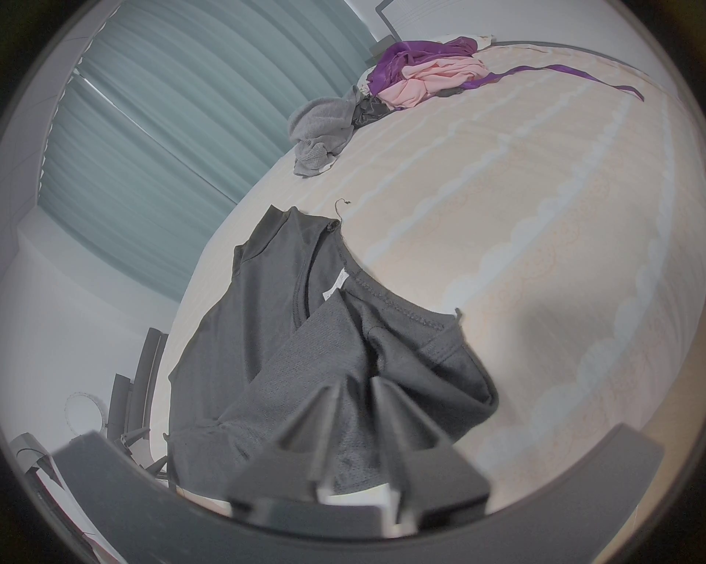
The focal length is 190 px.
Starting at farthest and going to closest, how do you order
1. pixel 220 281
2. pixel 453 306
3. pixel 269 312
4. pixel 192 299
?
pixel 192 299
pixel 220 281
pixel 269 312
pixel 453 306

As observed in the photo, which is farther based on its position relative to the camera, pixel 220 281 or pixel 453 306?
pixel 220 281

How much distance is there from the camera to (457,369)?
85mm

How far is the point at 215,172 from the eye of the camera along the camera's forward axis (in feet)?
3.853

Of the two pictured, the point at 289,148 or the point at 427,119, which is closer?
the point at 427,119

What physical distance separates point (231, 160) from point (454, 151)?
5.429ft

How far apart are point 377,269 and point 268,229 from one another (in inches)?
9.66

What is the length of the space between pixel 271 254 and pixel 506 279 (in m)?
0.278

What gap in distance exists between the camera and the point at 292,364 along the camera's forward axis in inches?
5.96

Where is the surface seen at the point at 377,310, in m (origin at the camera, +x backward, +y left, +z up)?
(-0.128, -0.017, -0.019)

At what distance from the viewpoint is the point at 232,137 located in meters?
1.044

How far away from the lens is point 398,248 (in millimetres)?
146

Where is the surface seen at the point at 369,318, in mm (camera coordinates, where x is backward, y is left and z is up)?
(-131, -12, -25)

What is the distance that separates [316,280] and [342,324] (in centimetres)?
5.8

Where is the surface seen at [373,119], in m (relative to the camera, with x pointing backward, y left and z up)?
(-0.352, -0.048, 0.374)

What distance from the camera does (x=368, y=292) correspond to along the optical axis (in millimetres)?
138

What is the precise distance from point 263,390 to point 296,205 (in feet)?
0.959

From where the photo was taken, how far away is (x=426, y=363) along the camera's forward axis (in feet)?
0.327

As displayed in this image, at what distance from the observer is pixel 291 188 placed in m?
0.412

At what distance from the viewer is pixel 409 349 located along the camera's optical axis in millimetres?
108

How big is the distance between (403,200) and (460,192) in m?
0.052

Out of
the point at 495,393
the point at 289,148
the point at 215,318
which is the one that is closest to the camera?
the point at 495,393

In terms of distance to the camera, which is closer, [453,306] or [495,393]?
[495,393]
